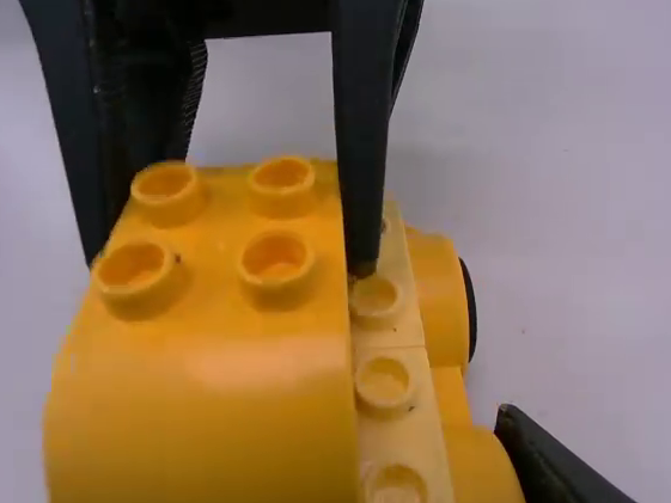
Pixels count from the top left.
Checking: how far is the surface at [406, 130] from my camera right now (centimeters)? 18.7
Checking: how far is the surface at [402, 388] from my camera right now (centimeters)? 6.8
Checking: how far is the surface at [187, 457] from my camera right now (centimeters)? 4.6
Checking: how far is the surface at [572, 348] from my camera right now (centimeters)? 11.9
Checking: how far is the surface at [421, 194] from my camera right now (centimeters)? 16.1
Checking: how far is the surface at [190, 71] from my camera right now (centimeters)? 11.1
